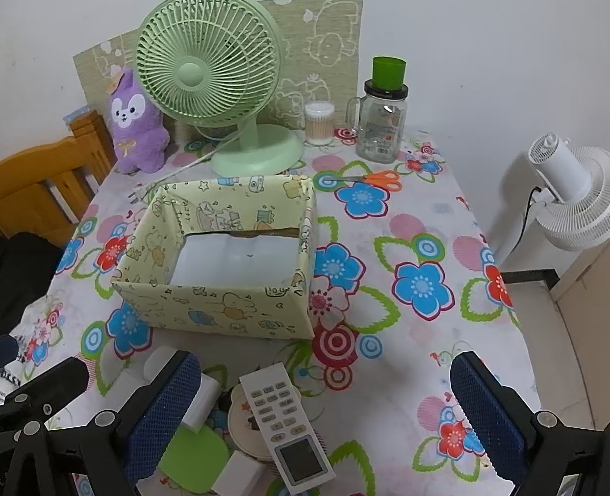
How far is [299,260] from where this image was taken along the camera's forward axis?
0.854ft

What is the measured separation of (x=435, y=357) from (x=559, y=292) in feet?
4.084

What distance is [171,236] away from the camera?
36.4 cm

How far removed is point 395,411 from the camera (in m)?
0.257

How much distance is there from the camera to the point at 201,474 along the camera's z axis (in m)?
0.217

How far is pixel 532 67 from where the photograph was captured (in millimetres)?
443

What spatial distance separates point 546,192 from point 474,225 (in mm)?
331

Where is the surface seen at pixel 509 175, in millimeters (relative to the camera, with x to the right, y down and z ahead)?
(561, -213, 684)

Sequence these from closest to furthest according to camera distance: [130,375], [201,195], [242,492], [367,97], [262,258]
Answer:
[242,492], [130,375], [201,195], [262,258], [367,97]

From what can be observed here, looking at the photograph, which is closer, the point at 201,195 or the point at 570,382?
the point at 201,195

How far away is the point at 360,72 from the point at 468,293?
450 mm

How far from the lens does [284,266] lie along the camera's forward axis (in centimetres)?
37.0

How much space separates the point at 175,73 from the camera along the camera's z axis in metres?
0.314

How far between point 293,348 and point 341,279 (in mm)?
103

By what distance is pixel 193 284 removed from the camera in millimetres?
360

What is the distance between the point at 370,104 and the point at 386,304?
1.040 feet

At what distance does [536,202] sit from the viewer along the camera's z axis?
21.67 inches

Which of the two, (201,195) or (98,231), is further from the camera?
(98,231)

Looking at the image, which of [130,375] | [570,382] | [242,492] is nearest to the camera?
[242,492]

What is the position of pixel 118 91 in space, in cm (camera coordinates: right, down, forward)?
(-37.0, -31.3, 45.4)

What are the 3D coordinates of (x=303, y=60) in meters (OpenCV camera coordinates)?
(-0.009, -0.358, 0.495)

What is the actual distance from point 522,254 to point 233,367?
122.9 cm

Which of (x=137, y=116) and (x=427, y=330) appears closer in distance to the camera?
(x=427, y=330)
